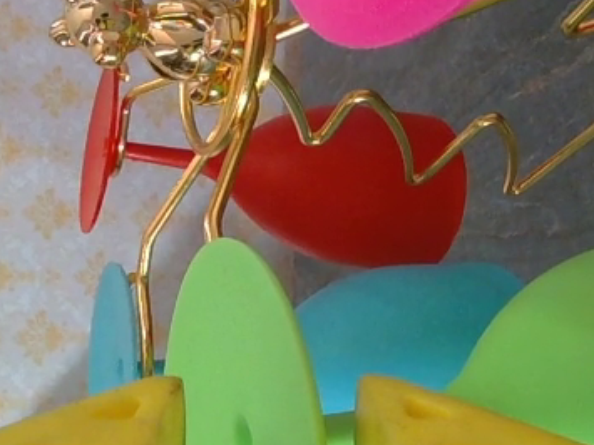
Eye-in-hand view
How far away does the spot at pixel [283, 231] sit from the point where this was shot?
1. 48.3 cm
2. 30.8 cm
2
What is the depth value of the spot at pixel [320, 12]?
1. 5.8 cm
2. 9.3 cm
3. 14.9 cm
2
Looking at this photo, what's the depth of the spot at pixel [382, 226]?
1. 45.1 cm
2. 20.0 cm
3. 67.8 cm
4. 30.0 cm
4
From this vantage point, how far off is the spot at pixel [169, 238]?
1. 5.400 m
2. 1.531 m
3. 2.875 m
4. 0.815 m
4
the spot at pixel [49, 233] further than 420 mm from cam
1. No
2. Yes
2
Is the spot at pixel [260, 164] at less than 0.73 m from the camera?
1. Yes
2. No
1
